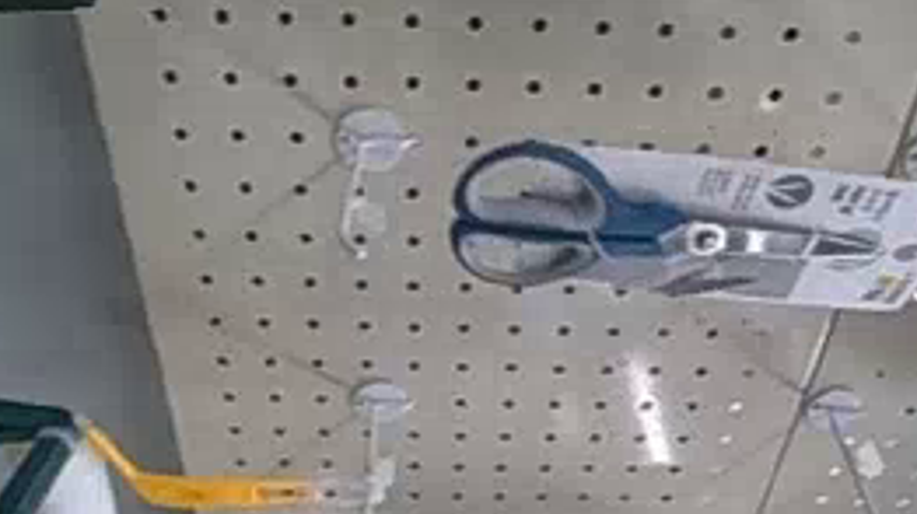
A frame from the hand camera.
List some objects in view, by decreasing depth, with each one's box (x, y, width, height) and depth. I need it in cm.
1. yellow handled tool: [84, 423, 234, 88]; 40.9 cm
2. metal pegboard hook: [336, 108, 84, 151]; 37.5 cm

